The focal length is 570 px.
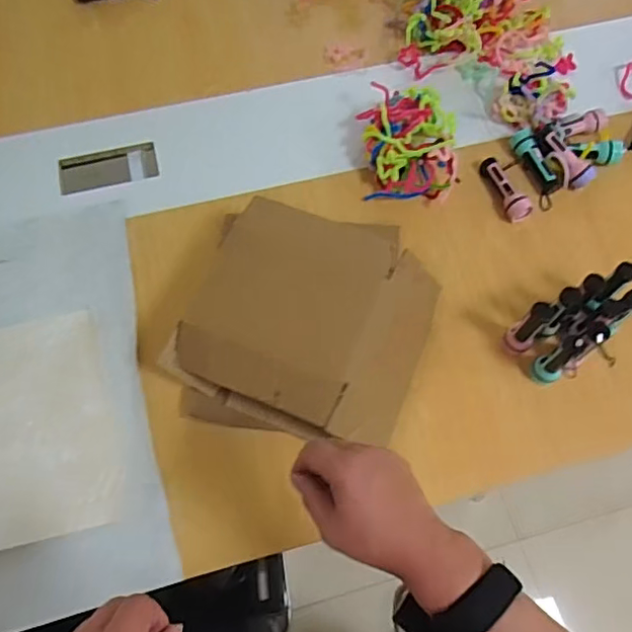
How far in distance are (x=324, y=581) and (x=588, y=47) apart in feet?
3.888

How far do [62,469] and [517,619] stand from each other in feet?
1.770

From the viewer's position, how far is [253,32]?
3.379ft

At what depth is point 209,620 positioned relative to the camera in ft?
2.809

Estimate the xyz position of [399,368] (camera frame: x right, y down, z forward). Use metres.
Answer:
(0.102, 0.064, 0.694)

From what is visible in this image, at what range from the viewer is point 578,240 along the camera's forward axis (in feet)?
2.724

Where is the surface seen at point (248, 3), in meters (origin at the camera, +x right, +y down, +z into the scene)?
(-0.122, -0.566, 1.030)

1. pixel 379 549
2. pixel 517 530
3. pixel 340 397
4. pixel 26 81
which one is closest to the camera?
pixel 379 549

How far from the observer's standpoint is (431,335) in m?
0.745

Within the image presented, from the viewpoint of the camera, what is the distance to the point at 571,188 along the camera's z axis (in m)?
0.853

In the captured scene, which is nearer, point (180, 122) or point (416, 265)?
point (416, 265)

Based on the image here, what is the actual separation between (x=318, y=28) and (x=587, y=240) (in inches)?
23.42

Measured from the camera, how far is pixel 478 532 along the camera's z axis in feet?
4.387

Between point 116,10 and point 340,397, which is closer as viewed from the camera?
point 340,397

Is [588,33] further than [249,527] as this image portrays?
Yes

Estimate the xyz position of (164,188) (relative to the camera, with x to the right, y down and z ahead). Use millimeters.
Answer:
(-236, -198, 885)

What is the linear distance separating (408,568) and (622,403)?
1.533 feet

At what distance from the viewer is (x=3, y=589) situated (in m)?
0.650

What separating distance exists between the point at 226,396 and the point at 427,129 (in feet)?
1.565

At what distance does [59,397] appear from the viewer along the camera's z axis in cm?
72.3

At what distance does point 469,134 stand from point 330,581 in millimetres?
976

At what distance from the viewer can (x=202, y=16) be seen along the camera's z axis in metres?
1.033

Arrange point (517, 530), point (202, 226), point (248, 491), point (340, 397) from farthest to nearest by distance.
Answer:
point (517, 530)
point (202, 226)
point (248, 491)
point (340, 397)
